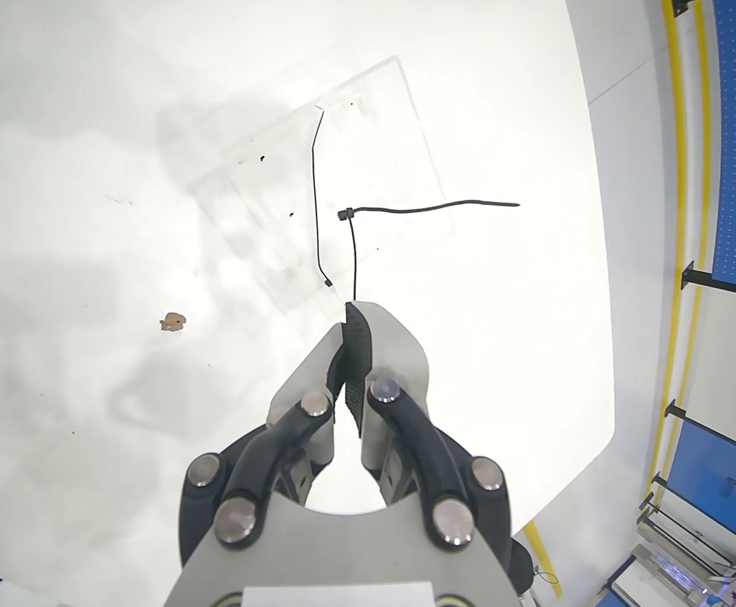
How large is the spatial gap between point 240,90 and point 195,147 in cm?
4.0

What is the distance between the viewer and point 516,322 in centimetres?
30.3

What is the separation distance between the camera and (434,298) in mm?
251

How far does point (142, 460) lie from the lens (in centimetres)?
18.9

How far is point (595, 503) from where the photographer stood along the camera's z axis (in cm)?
237.1

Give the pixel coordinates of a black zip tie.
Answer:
[353, 253]

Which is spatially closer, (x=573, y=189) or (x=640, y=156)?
(x=573, y=189)

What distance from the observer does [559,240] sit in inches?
11.55

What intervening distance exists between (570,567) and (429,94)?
397.5 cm

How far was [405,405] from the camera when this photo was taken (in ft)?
0.253

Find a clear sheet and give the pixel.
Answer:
[394,137]

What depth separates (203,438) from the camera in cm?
20.3

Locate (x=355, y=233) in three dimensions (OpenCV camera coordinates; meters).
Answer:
(-0.010, -0.047, 0.204)

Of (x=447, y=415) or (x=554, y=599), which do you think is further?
(x=554, y=599)

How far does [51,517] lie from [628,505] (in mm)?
4158

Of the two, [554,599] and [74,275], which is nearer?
[74,275]

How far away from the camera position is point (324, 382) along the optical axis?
0.090m

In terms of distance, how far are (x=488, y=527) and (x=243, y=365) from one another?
0.178 meters

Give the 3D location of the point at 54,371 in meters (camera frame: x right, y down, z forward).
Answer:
(-0.180, 0.039, 0.153)
